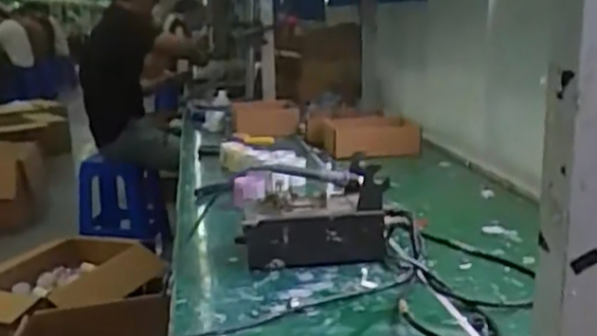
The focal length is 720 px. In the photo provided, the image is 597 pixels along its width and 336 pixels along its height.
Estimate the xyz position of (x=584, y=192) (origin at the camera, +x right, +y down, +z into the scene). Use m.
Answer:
(0.179, 0.016, 0.455)

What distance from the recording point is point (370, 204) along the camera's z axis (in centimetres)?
94.7

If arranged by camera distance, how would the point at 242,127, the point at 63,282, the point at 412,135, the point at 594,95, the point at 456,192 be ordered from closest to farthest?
1. the point at 594,95
2. the point at 456,192
3. the point at 412,135
4. the point at 242,127
5. the point at 63,282

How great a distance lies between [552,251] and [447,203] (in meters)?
0.842

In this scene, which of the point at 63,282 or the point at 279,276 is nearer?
the point at 279,276

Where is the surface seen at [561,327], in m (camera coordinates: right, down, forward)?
(0.175, 0.107, 0.479)

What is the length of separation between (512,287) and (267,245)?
0.313m

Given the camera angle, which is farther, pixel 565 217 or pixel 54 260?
pixel 54 260

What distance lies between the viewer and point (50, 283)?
8.523 ft

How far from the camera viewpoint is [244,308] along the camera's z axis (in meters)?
0.808

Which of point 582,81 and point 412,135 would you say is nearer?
point 582,81

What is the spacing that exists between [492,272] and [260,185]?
0.439 meters

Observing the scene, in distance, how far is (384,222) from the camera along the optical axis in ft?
3.115

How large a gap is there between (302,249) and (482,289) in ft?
0.757

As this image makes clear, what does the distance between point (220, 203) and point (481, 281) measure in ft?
1.764

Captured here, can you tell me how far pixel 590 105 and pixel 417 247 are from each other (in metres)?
0.528

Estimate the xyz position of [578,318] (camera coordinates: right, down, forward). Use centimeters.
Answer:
(18.7, 10.1, 48.0)

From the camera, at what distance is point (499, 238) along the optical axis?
108.5 centimetres

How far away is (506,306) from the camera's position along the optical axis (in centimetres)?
82.4

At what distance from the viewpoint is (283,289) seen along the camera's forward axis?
85.5cm

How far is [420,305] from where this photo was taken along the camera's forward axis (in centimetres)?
79.3

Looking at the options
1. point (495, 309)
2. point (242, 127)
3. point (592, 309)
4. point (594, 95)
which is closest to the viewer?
point (594, 95)

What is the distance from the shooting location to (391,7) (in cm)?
248.4
